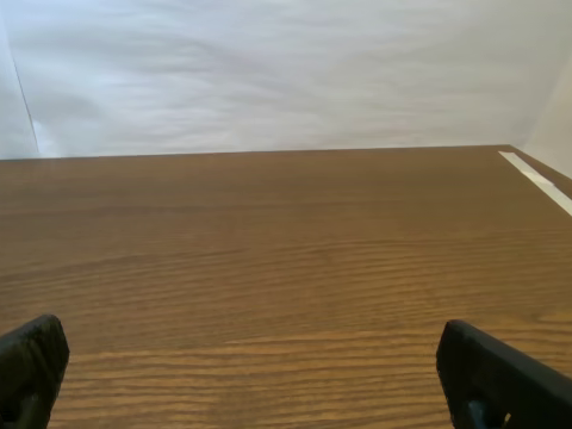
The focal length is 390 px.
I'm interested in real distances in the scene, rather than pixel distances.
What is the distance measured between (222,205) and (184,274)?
0.139 metres

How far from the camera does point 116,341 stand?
303 millimetres

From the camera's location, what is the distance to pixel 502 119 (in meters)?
0.721

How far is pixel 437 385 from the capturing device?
299 mm

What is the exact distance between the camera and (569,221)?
0.529m

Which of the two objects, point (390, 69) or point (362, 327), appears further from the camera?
point (390, 69)

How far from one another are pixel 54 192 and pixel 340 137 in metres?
0.446

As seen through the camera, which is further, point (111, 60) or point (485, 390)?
point (111, 60)

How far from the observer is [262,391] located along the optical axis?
0.917 feet

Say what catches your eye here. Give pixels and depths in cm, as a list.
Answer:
- plain white backdrop [286,72]: 58.8 cm
- narrow pale strip [567,206]: 56.0 cm

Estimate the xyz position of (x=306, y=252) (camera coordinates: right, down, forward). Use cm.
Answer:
(2.2, 4.1, 42.6)

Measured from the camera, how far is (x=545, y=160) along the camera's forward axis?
2.598 feet

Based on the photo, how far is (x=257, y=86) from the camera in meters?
0.589

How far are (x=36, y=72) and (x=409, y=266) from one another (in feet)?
1.788

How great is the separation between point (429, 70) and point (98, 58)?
0.499 meters

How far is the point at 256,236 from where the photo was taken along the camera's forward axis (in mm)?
445

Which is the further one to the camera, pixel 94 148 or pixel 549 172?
pixel 549 172

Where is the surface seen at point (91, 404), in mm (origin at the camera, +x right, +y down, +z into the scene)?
(-135, 132, 256)
